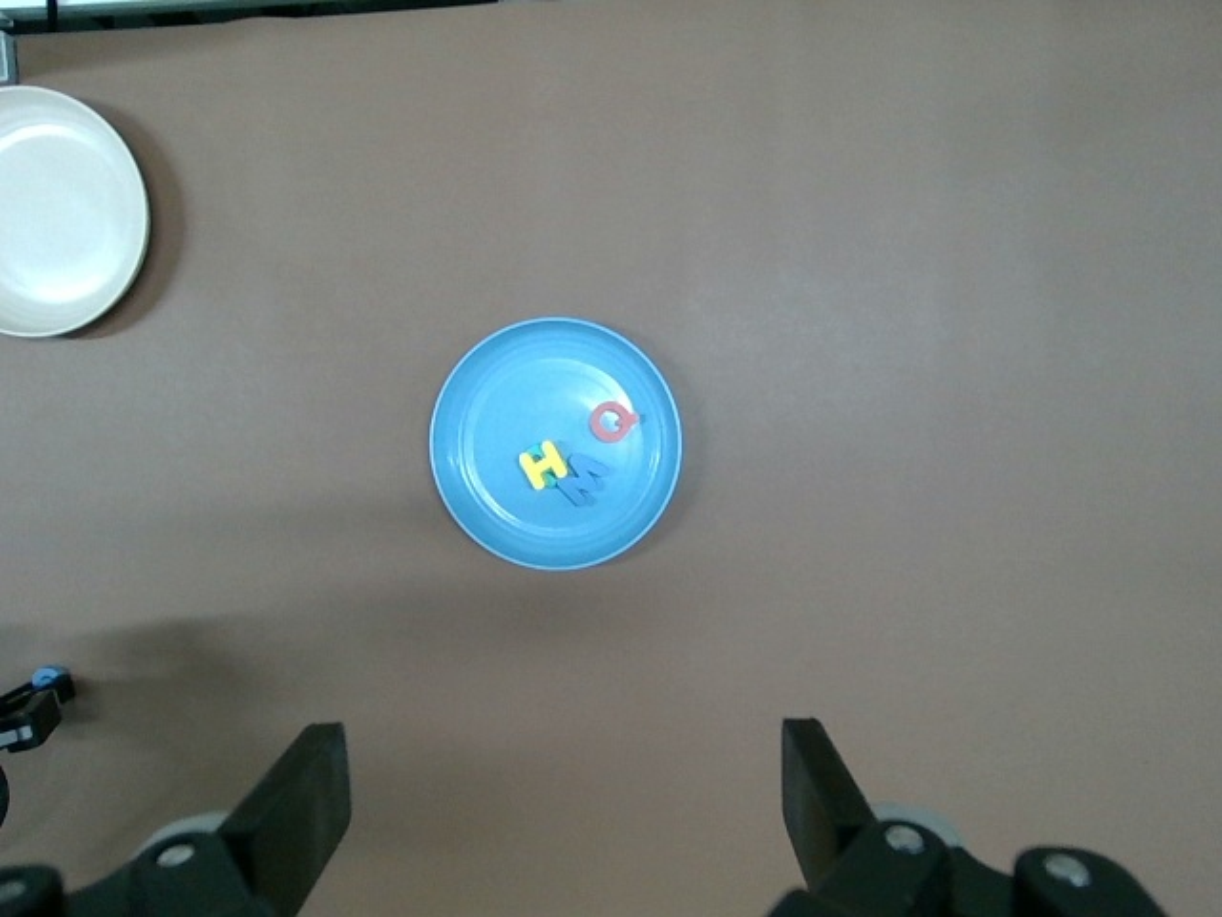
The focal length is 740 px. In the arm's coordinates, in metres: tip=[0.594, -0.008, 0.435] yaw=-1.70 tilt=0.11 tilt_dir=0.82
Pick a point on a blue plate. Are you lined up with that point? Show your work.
Blue plate: pixel (558, 434)
Where the gripper would land: (642, 508)
Error right in the picture ~ -0.067 m
Error up in the picture ~ 0.059 m
Picture right, in the arm's axes = (cos(yaw), sin(yaw)) = (cos(-1.70), sin(-1.70)) = (-0.129, -0.992)
Picture up, in the arm's axes = (-sin(yaw), cos(yaw)) = (0.992, -0.129)
Move = error right * picture right + error up * picture up = -0.067 * (-0.129, -0.992) + 0.059 * (0.992, -0.129) = (0.067, 0.059) m
New position = tip + move = (0.594, -0.008) + (0.067, 0.059) = (0.661, 0.051) m
Length of the move = sqrt(0.067**2 + 0.059**2) = 0.089 m
Lined up (within 0.02 m)? 0.089 >= 0.02, so no
